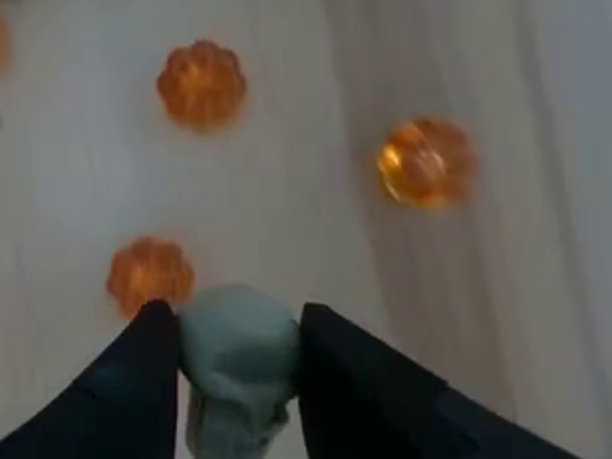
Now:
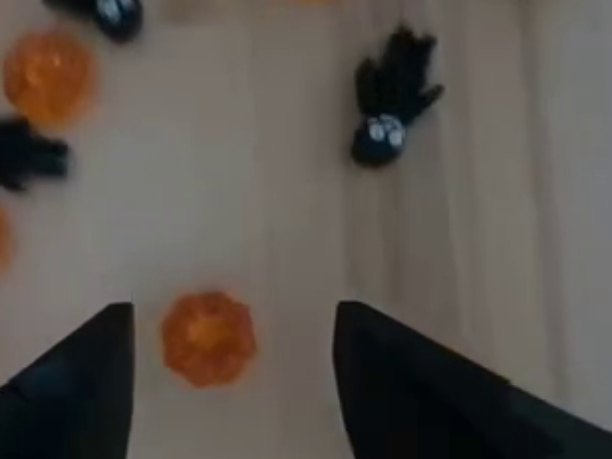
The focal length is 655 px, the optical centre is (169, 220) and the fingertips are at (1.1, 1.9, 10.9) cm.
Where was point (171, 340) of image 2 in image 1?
[168, 94]
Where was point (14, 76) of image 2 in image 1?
out of view
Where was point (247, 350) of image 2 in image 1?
[238, 88]
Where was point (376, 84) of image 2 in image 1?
out of view
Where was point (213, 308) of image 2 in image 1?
[202, 57]
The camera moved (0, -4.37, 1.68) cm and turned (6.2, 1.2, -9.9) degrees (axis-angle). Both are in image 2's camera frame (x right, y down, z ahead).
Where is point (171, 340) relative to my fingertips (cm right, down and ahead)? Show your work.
Same point in image 1: (168, 94)
Lens distortion: small
Without the rotation = (168, 94) rotated by (-6.2, -1.2, 9.9) degrees = (170, 166)
Parallax in y = 166 − 340 = -174 px
Pixels from centre = 166 − 220 = -54 px
Depth = (focal length × move down − pixels from centre × move ahead) / parallax = (655 × (-4.37) − (-54) × 1.68) / (-174) = (-2862.35 − (-90.72)) / (-174) = -2771.63 / (-174) = 15.9 cm
Right of the camera = (x − centre x) × depth / focal length = (171 − 169) × 15.9 / 655 = 0.0 cm
Down from the camera = (y − centre y) × depth / focal length = (340 − 220) × 15.9 / 655 = 2.9 cm
From the fingertips = (right, down, depth) − fingertips = (0.0, 2.9, 15.9) − (1.1, 1.9, 10.9) = (-1.1, 1.0, 5.0) cm
Would the fingertips close on that exact spot? no
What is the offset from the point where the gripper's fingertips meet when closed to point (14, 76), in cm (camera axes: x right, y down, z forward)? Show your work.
Same point in image 1: out of view, so can't triangulate
Depth by eye ≈ 16.5 cm
Right of the camera = (x − centre x) × depth / focal length = (14 − 169) × 16.5 / 655 = -3.9 cm
Down from the camera = (y − centre y) × depth / focal length = (76 − 220) × 16.5 / 655 = -3.6 cm
From the fingertips = (right, down, depth) − fingertips = (-3.9, -3.6, 16.5) − (1.1, 1.9, 10.9) = (-5.0, -5.5, 5.6) cm
Would the fingertips close on that exact spot? no
